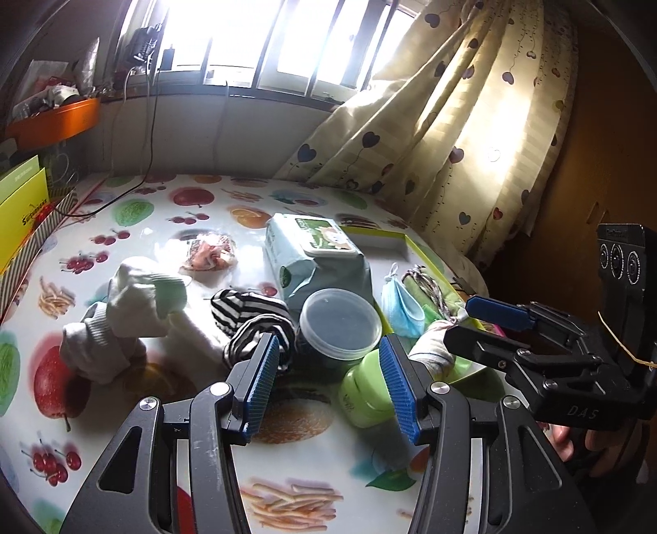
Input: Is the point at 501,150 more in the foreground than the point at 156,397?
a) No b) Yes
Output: a
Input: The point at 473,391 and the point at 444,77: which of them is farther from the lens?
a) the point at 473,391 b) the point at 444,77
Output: b
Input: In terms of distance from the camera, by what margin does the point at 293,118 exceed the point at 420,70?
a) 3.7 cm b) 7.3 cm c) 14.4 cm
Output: c
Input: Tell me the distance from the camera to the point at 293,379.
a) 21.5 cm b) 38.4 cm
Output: a
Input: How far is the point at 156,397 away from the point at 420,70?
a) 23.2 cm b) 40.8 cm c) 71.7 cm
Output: c
